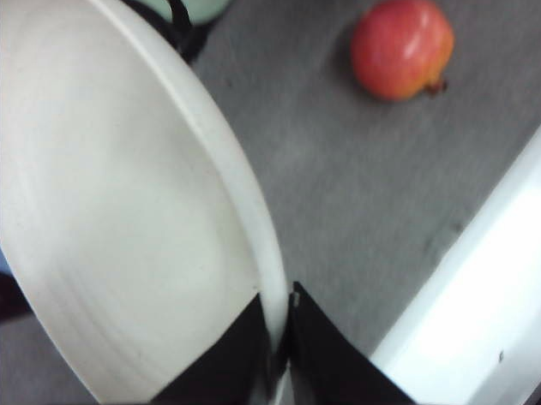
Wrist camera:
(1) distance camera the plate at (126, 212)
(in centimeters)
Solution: 16.7 cm.
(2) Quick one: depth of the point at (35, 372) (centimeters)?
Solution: 40.9 cm.
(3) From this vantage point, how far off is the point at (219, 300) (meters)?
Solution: 0.148 m.
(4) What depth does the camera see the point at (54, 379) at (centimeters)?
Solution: 40.5 cm.
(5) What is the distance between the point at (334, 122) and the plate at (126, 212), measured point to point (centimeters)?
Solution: 24.6 cm.
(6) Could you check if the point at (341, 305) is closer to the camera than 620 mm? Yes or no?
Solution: Yes.
